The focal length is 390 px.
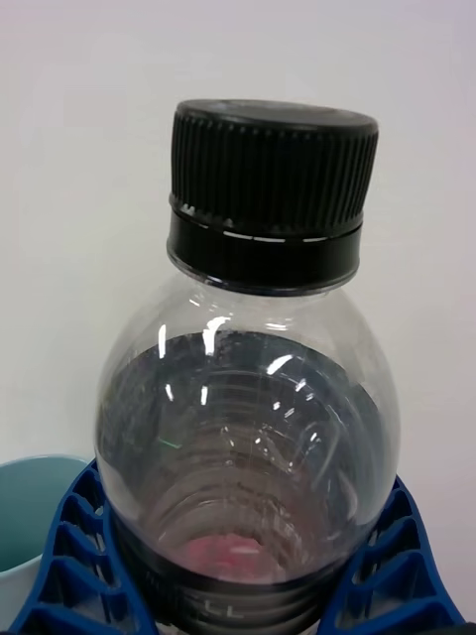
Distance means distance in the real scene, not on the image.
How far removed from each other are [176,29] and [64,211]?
18.6 centimetres

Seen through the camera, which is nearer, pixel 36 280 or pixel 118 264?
pixel 118 264

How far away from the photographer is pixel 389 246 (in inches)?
13.94

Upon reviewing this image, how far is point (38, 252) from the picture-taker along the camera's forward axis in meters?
0.41

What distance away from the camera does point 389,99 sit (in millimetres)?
320

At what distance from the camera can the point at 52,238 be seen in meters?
0.39

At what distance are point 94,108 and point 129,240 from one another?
11.8 centimetres

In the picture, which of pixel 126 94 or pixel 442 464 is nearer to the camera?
pixel 126 94

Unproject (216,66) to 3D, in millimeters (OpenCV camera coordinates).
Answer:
(-14, -211, 320)

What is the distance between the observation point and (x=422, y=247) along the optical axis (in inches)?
13.79

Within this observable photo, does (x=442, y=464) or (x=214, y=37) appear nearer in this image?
(x=214, y=37)

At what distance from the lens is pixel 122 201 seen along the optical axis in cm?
34.3

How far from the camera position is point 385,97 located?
0.32 m

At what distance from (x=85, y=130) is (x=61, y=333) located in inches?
8.02

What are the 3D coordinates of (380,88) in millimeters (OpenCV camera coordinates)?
(121, -192, 319)

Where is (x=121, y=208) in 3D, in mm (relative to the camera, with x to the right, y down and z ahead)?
(-99, -99, 344)

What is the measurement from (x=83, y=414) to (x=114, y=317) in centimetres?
13.0

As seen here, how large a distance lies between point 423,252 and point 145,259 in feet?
0.82

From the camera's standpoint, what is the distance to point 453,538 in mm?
429

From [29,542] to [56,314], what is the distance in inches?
10.29

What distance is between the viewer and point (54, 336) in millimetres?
424
